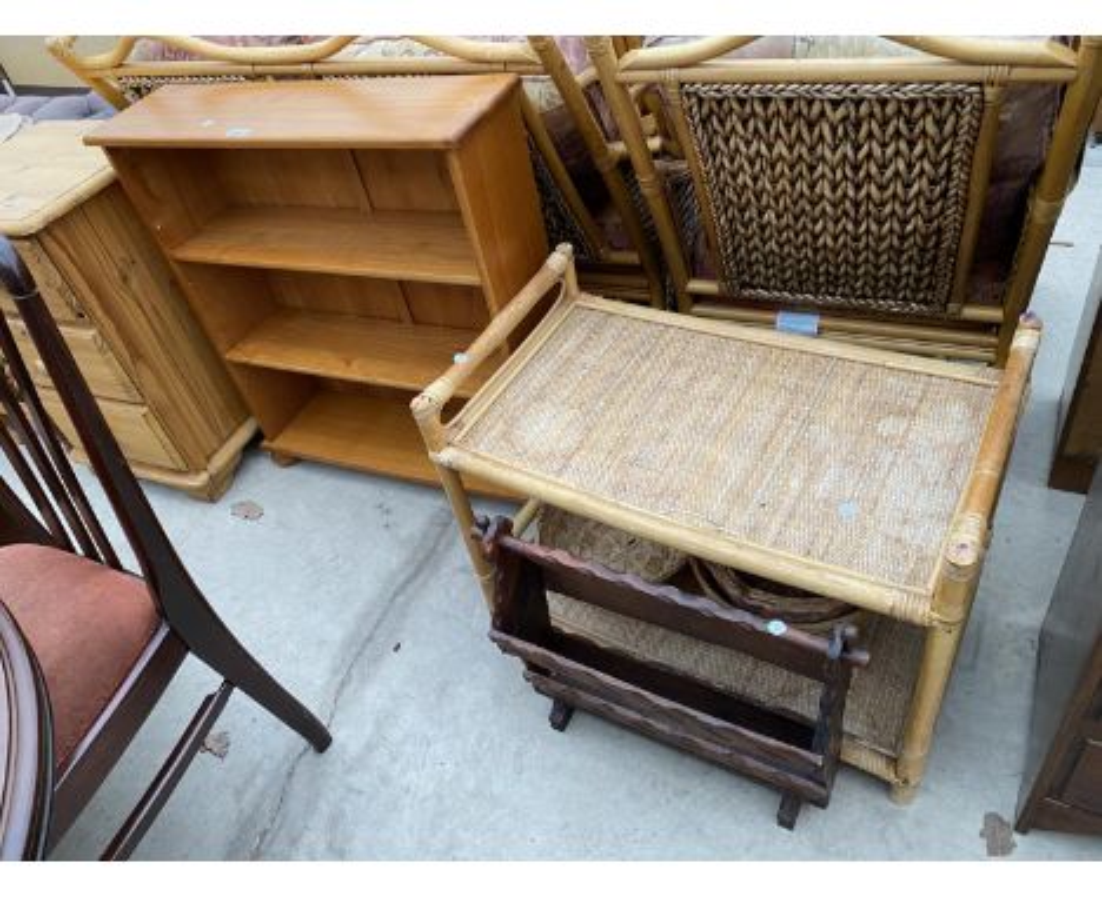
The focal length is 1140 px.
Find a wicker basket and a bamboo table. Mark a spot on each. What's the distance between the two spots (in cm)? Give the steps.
Wicker basket: at (771, 598), depth ≈ 160.5 cm
Bamboo table: at (752, 478), depth ≈ 138.4 cm
Difference in the image plane ≈ 18.6 cm
Depth difference = 160.5 - 138.4 = 22.1 cm
Straight-line distance = √(difference in the image plane² + depth difference²) = √(18.6² + 22.1²) = 28.9 cm
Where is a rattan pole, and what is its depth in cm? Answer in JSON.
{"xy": [702, 542], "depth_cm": 131.7}
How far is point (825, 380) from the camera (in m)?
1.498
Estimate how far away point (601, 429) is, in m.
1.484
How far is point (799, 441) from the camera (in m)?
1.423
